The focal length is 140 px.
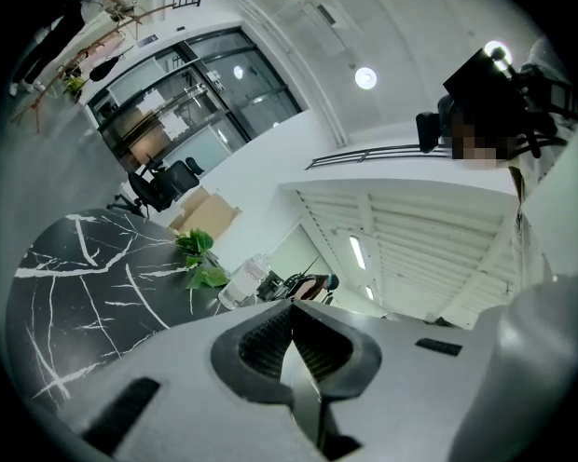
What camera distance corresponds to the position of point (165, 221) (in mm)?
1714

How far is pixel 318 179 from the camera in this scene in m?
2.31

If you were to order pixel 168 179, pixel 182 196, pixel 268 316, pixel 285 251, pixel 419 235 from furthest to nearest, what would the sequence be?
pixel 285 251 → pixel 182 196 → pixel 419 235 → pixel 168 179 → pixel 268 316

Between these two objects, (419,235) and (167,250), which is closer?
(167,250)

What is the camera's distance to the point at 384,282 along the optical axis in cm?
345.3

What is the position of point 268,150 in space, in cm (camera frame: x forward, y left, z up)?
(299.8, 46.6, 187.5)

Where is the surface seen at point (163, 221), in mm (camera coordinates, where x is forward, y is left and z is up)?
(1686, 1857, 150)

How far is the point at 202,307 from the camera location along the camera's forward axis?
27.4cm

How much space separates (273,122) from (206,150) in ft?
5.99

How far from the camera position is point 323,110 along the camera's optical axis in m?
3.18

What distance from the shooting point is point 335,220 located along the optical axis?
332.7 cm

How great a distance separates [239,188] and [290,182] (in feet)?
3.67

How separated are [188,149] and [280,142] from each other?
2072 mm

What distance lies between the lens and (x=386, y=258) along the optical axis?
9.129 feet

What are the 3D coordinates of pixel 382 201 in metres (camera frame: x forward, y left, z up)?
(1.963, -1.478, 0.469)

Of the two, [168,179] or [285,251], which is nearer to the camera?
[168,179]

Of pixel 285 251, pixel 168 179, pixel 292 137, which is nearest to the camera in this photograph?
pixel 168 179

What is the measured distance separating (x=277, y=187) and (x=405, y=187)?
2.66m

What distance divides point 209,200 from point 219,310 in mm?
2714

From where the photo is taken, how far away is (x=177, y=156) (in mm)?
2309

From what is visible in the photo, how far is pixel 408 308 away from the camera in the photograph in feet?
10.76

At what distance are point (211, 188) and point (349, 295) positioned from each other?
5.98 metres

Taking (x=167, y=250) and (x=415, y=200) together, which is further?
(x=415, y=200)
